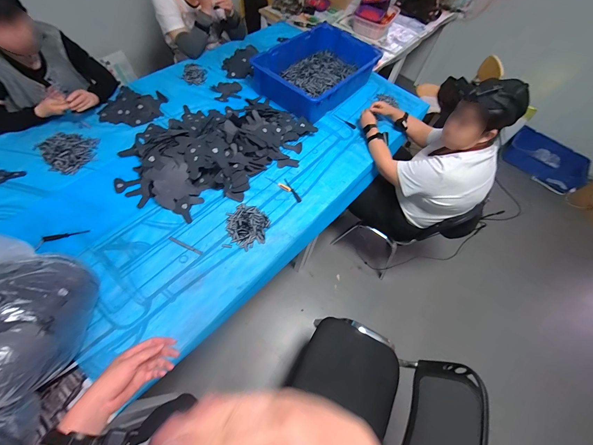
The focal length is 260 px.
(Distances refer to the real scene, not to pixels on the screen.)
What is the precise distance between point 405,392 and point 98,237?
129.1 cm

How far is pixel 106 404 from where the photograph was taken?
0.456 meters

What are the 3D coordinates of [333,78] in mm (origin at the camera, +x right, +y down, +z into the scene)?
(207, -813, 1461)

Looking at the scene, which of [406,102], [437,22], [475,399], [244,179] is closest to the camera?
[475,399]

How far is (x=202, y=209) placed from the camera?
100.2 cm

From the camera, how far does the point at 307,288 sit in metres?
1.625

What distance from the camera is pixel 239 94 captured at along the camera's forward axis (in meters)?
1.380

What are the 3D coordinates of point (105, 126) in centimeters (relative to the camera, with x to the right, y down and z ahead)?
(-90.6, -45.5, 123.3)

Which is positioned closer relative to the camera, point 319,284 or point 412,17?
point 319,284

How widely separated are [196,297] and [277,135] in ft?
2.481

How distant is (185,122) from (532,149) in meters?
2.661

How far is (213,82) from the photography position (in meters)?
1.461

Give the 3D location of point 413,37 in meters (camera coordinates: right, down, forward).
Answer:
(0.844, -1.342, 1.874)

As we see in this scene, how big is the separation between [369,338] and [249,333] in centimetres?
68.4

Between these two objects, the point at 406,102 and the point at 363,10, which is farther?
the point at 363,10

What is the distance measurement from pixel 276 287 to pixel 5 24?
5.651 feet

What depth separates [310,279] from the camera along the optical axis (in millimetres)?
1647

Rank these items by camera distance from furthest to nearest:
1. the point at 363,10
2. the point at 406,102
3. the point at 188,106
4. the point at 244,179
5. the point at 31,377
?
1. the point at 363,10
2. the point at 406,102
3. the point at 188,106
4. the point at 244,179
5. the point at 31,377

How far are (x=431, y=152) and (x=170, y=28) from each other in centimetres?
164.5

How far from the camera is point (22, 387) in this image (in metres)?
0.562

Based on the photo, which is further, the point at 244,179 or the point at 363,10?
the point at 363,10

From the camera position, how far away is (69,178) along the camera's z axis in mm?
1075

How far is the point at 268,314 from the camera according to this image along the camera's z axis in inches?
59.14
